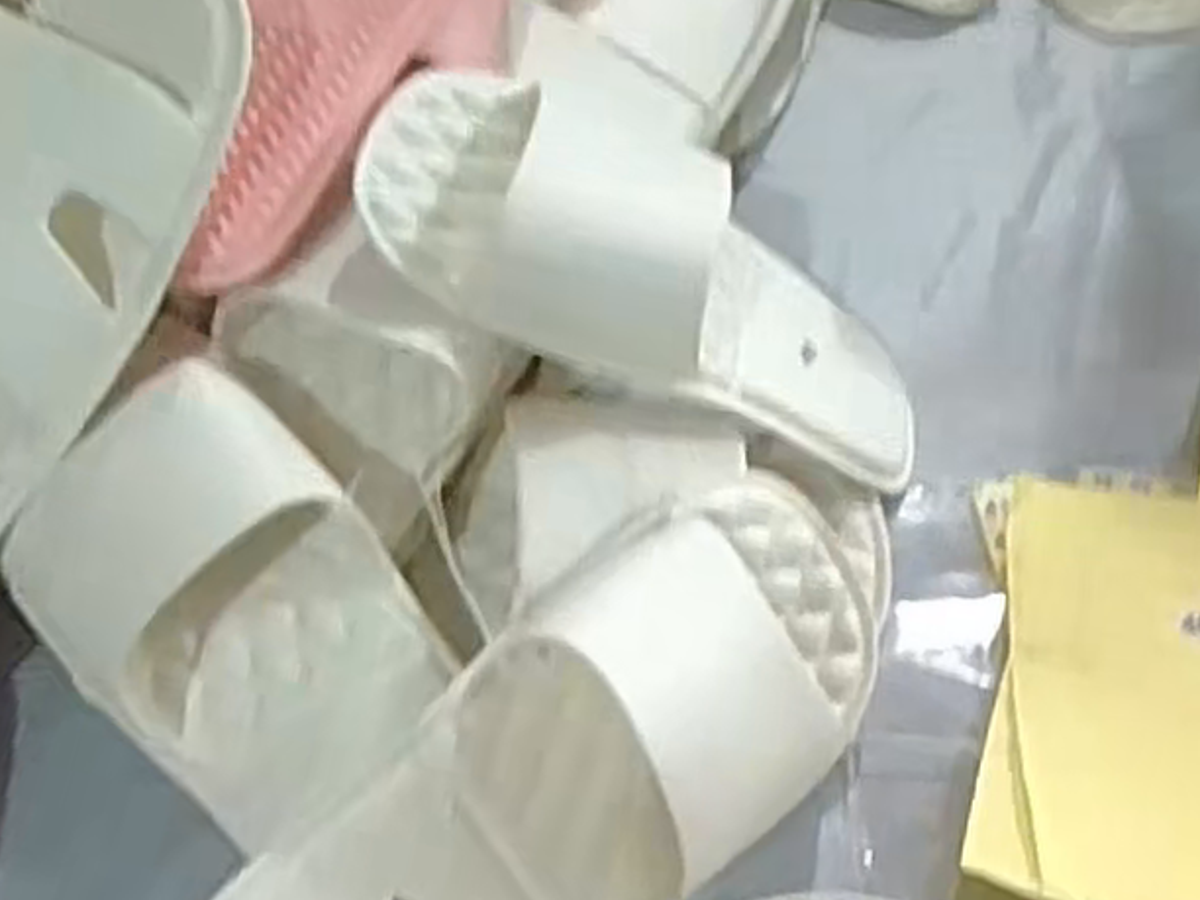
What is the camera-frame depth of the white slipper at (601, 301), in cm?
48.0
